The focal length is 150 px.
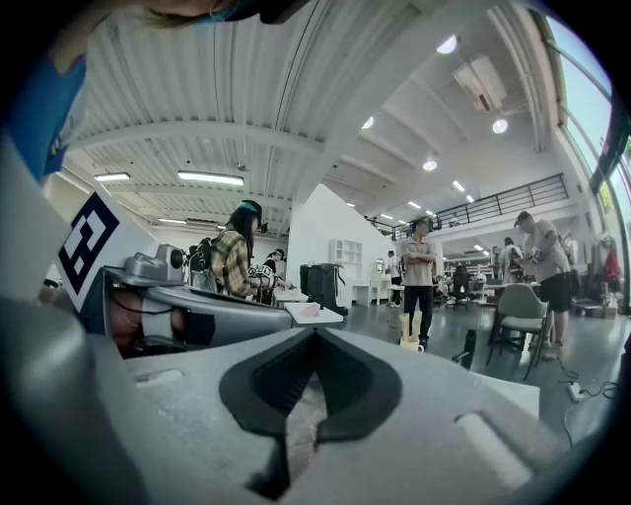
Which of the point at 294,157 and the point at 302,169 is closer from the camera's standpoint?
the point at 294,157

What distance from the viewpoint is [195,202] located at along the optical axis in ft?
10.743

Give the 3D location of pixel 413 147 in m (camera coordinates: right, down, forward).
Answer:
(3.985, -4.451, 4.737)

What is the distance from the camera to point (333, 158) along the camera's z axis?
175.0 cm

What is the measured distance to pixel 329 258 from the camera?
13.471 ft

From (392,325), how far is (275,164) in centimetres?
341.9

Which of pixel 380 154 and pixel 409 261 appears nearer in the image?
pixel 409 261

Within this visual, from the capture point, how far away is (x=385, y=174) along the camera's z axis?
662.5 cm

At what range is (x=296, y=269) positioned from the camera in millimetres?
3058

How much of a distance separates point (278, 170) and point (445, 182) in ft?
22.467

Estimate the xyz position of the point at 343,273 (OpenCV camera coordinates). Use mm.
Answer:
(514, 367, 2862)

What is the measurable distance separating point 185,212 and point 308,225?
12.748 ft

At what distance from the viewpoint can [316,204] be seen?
4077mm

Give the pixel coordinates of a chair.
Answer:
(522, 309)

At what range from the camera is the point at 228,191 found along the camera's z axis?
2903mm

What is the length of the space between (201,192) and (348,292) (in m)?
4.199

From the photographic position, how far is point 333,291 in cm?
269.4
